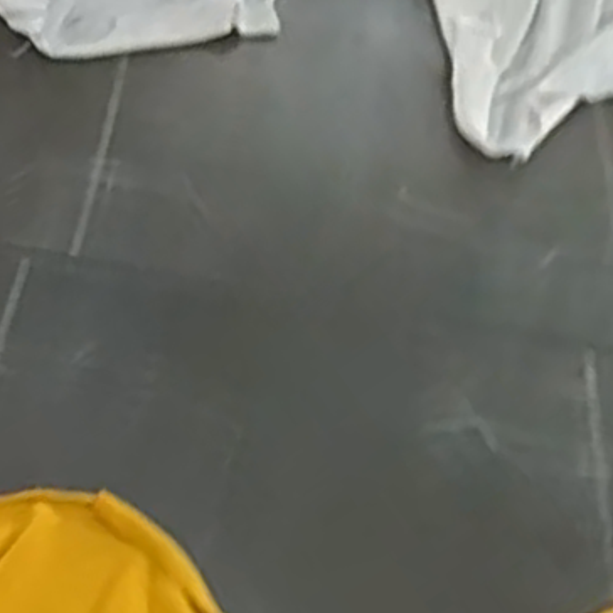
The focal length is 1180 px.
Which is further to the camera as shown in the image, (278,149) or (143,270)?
(278,149)

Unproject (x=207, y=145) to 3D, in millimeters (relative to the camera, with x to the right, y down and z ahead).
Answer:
(-95, -154, 1122)

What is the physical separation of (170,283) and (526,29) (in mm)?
532

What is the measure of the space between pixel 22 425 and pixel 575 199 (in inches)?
22.70

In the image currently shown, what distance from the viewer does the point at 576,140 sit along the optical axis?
1.21 m

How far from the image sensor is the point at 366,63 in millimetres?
1240

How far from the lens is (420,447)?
95.3 centimetres

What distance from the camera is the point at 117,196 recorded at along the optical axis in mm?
1073

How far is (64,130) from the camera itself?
3.628ft

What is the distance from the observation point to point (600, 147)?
120.8 centimetres

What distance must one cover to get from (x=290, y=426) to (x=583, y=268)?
1.133 feet

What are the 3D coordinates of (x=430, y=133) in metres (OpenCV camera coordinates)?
(0.120, -0.170, 1.182)

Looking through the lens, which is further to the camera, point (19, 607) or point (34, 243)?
point (34, 243)

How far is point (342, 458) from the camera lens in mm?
928

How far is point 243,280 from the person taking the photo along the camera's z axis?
102.2cm

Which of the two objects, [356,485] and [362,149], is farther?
[362,149]

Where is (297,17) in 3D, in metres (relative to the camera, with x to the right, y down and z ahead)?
(-0.011, -0.311, 1.272)

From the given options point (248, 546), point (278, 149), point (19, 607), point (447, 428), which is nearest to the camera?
point (19, 607)

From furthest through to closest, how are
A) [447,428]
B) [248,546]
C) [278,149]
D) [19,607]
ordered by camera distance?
[278,149]
[447,428]
[248,546]
[19,607]

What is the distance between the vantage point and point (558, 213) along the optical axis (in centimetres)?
114.7

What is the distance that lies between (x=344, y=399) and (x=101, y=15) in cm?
49.7

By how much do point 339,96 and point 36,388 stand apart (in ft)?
1.51

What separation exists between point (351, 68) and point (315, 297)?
313mm
